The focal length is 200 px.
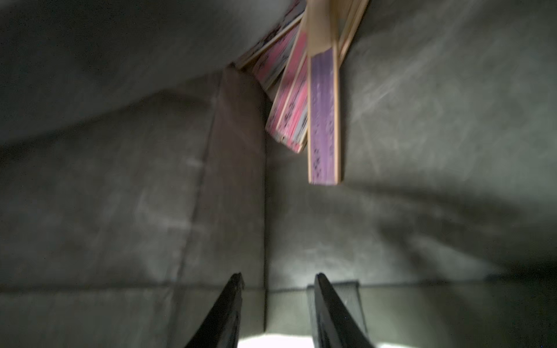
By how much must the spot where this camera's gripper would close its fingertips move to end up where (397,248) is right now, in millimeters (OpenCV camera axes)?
(75, -7, 26)

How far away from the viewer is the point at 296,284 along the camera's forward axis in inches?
6.64

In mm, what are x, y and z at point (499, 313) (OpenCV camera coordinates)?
(100, 59, 88)

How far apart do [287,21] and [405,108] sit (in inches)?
6.36

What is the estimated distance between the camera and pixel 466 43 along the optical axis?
0.363ft

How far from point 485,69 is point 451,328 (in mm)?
125

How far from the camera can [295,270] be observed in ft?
0.566

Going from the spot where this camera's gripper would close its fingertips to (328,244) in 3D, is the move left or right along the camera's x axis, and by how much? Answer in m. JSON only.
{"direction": "right", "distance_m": 0.041}

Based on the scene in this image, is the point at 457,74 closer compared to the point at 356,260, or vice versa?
the point at 457,74

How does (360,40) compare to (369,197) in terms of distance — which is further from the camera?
(360,40)

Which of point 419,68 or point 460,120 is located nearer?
point 460,120

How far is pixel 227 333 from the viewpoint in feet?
0.230

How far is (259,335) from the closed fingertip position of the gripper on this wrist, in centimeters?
10.0

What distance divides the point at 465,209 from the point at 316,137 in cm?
10.4

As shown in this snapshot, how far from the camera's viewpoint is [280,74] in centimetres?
24.3

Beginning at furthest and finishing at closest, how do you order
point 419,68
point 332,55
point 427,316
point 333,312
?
point 332,55 > point 419,68 > point 427,316 > point 333,312

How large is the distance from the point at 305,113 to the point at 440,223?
0.131 metres

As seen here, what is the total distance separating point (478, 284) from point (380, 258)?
0.045 m

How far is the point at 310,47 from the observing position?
0.181 m

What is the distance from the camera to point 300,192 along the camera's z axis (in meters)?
0.190

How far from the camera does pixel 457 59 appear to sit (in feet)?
0.367

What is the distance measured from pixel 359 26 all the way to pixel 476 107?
12.4 cm

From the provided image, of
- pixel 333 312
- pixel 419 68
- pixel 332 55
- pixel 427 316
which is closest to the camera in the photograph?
pixel 333 312

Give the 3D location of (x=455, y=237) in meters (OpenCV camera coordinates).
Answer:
(0.094, 0.032, 0.102)

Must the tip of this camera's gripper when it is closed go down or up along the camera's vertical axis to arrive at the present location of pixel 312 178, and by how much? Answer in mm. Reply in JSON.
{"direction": "up", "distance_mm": 45}

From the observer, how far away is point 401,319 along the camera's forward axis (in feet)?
0.370

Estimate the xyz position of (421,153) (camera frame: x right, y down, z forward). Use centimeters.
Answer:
(8.7, -1.0, 11.8)
